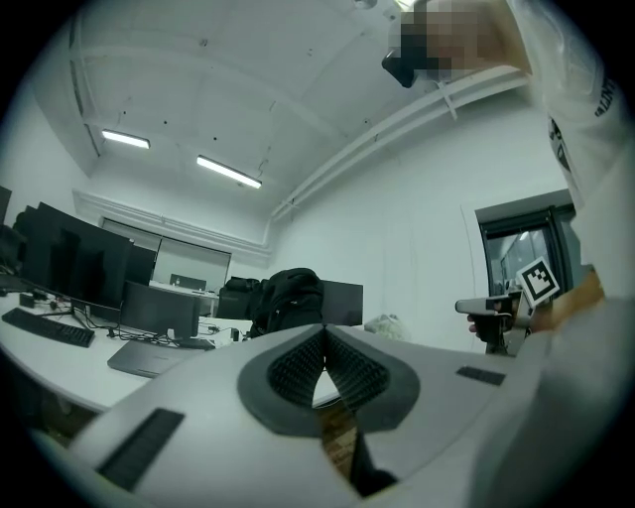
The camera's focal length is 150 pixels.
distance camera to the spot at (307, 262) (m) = 2.40
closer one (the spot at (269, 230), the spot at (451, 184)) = spot at (451, 184)
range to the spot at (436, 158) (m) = 1.16
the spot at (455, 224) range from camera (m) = 0.95
